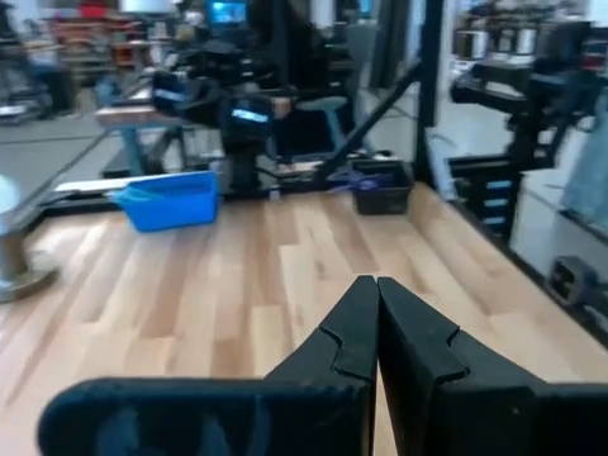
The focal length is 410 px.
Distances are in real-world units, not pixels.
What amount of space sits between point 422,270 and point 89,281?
463 mm

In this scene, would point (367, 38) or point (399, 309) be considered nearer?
point (399, 309)

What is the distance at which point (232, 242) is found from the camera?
0.67 m

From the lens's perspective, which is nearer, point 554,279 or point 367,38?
point 554,279

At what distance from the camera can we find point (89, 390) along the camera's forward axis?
37 millimetres

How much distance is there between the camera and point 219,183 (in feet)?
2.75

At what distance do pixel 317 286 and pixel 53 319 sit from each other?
325 mm

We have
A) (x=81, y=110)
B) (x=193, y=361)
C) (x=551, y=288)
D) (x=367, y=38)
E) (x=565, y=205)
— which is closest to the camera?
(x=193, y=361)

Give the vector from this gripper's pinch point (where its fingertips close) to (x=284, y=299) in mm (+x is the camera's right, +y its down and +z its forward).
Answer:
(-43, 71, 415)

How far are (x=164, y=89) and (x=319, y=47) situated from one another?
1.47m

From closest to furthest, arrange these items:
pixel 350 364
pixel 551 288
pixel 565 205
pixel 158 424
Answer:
pixel 158 424, pixel 350 364, pixel 551 288, pixel 565 205

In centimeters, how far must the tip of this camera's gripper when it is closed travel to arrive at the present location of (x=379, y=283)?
1.0

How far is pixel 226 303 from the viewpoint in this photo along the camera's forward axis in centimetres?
52.7

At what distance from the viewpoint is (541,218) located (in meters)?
2.68

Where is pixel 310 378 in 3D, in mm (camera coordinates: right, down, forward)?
(1, 22, 59)

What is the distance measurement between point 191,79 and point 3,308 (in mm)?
392

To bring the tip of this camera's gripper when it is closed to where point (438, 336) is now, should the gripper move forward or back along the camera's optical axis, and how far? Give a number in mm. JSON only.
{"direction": "back", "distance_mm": 38}

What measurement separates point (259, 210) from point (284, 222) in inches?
2.91

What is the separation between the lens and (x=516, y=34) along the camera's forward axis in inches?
184.16

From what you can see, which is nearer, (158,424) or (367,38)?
(158,424)

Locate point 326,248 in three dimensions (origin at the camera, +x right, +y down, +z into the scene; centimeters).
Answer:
(3.5, 3.2, 63.0)

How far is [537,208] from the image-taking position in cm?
282.3

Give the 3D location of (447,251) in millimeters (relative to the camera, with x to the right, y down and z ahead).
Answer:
(215, 35, 599)

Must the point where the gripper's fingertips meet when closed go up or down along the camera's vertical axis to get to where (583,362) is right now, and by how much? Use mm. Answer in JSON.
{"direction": "down", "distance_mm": 118}

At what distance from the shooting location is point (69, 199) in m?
0.83

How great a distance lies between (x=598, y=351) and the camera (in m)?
0.40

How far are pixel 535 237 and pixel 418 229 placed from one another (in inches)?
86.92
